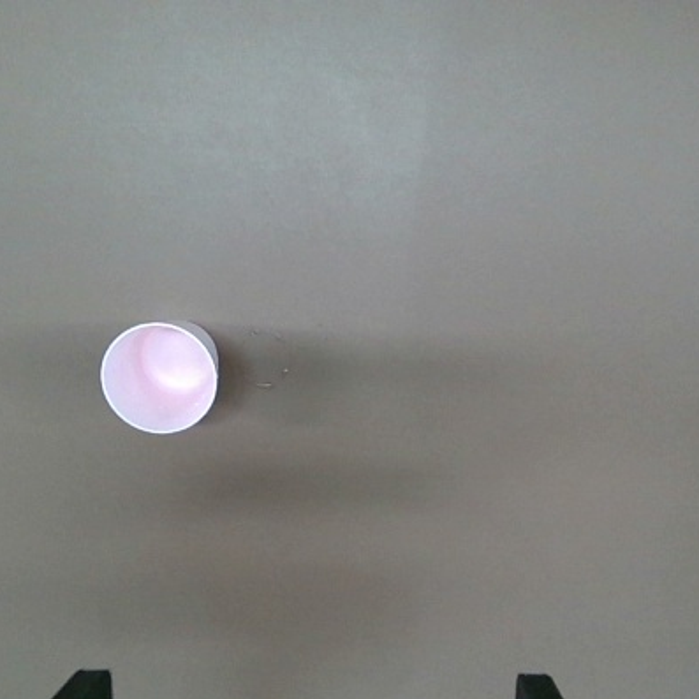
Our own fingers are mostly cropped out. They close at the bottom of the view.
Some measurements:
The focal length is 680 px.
I need to move sideways to line up with the pink cup, and the move is 14.5 cm left.
To face the pink cup head-on, the arm should shift in its camera frame up.
Measured along the approach axis, the fingertips are short of the pink cup by 37.5 cm.
